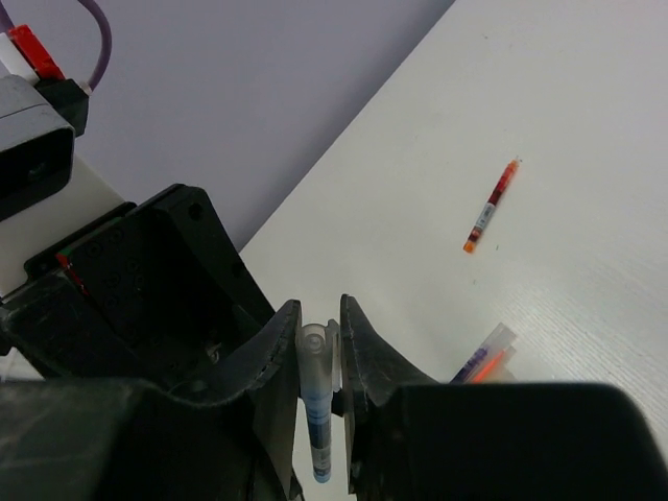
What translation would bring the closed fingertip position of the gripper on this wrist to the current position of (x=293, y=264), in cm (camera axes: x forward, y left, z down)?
(48.4, 5.9, -0.2)

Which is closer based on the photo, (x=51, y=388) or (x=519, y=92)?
(x=51, y=388)

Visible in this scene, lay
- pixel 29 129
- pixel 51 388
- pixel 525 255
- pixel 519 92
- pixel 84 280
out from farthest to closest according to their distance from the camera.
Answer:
pixel 519 92 → pixel 525 255 → pixel 84 280 → pixel 29 129 → pixel 51 388

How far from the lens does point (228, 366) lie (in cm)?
8.6

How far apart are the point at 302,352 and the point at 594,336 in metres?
0.299

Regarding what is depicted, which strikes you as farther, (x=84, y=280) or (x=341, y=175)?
(x=341, y=175)

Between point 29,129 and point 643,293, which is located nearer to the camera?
point 29,129

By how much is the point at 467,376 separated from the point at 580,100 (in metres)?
0.315

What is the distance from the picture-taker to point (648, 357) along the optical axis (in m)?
0.303

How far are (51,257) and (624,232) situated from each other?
1.337 feet

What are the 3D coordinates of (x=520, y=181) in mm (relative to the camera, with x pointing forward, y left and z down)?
(441, -198, -78)

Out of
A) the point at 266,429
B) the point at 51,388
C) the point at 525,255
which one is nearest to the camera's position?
the point at 51,388

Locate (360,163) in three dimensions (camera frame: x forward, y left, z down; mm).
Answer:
(639, -38, -139)

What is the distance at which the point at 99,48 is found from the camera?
0.545 metres

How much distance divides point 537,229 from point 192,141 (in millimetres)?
524

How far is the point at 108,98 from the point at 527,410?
688 mm

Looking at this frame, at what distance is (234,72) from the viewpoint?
0.626 m

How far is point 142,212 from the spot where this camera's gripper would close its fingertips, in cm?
8.8

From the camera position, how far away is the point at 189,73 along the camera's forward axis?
1.983 feet

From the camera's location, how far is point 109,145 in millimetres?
619

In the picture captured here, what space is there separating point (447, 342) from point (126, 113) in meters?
0.548

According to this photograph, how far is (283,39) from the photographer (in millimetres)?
626

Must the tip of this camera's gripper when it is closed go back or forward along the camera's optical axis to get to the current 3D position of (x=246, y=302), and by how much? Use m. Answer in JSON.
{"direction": "forward", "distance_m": 0.038}

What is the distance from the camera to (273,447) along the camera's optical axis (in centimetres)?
7.5

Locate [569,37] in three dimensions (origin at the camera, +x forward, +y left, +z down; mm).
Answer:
(483, -277, -257)

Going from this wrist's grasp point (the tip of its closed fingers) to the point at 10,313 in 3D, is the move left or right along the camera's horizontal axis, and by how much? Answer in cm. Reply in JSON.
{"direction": "left", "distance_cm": 9.8}

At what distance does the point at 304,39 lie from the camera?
637 millimetres
